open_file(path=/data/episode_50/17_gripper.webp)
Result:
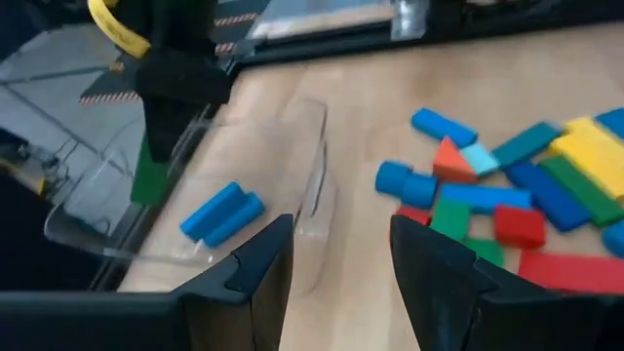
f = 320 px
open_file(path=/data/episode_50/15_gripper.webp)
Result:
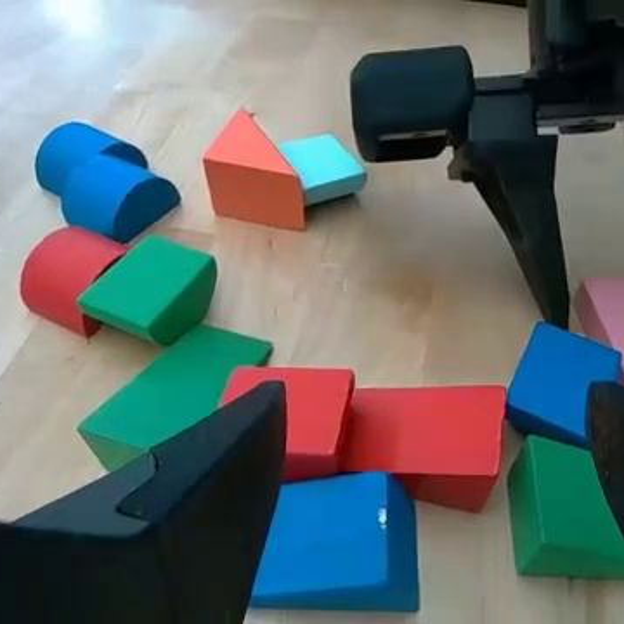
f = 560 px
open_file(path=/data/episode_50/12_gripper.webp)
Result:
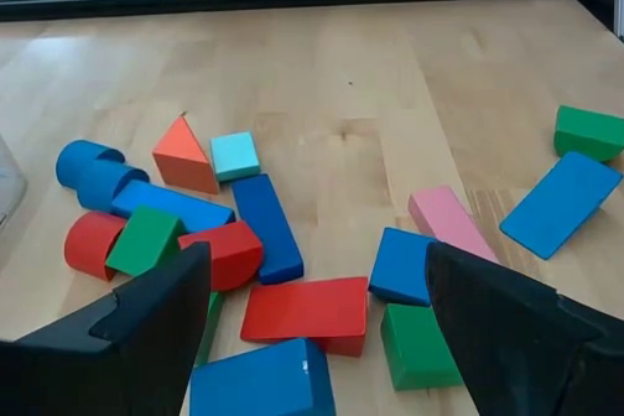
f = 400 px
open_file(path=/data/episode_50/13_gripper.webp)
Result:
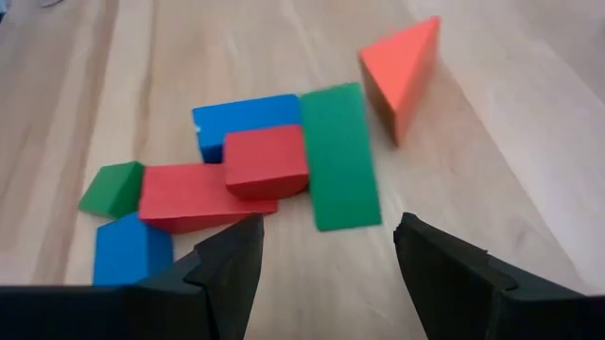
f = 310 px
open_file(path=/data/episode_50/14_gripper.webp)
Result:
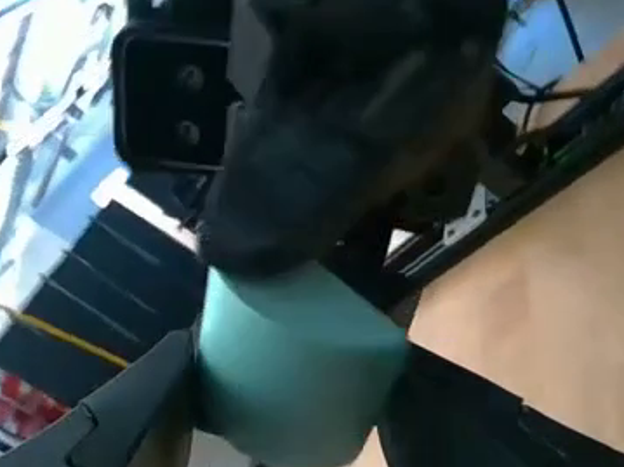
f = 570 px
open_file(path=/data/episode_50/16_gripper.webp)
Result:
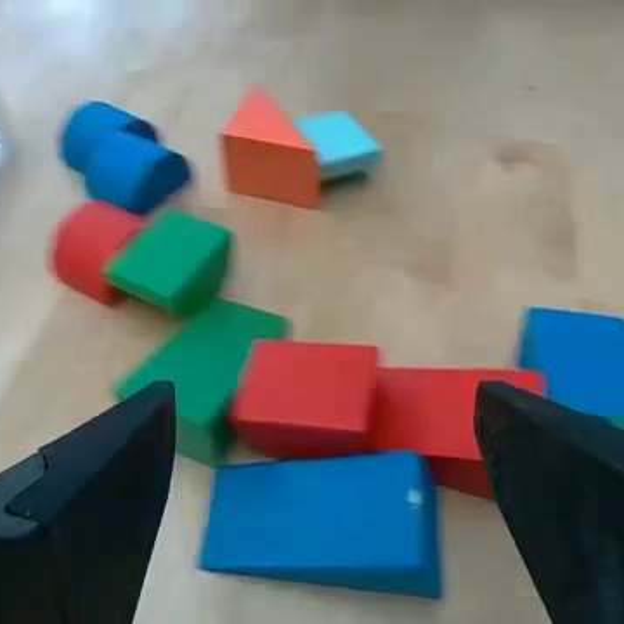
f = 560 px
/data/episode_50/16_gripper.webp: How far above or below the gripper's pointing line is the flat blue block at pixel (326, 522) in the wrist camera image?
0.039m down
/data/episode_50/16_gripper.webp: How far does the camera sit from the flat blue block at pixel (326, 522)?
0.138m
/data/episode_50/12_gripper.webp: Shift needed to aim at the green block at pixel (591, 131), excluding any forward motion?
0.186m to the right; 0.009m up
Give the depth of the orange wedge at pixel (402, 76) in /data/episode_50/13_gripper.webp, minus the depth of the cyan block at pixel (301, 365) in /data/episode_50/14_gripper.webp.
0.050m
